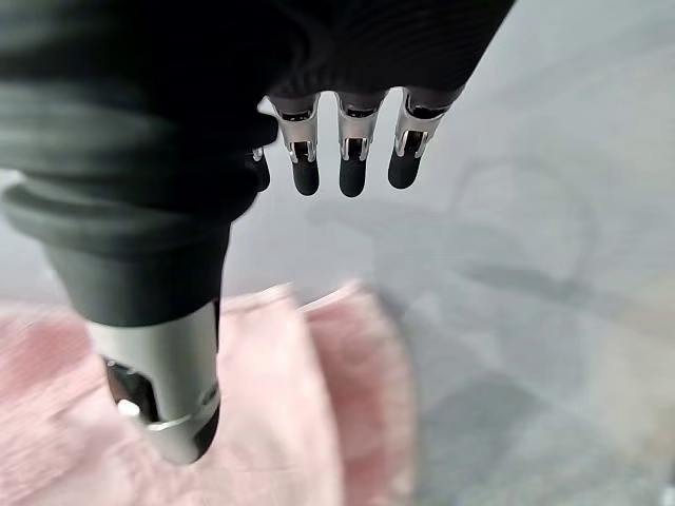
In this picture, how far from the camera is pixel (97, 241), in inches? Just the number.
2.3

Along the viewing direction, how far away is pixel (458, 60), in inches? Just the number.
3.2

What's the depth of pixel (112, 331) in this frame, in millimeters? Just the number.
68

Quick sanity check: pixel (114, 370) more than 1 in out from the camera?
yep

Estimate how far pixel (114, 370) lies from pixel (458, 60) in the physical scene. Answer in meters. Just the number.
0.108

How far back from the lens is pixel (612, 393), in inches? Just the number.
17.0

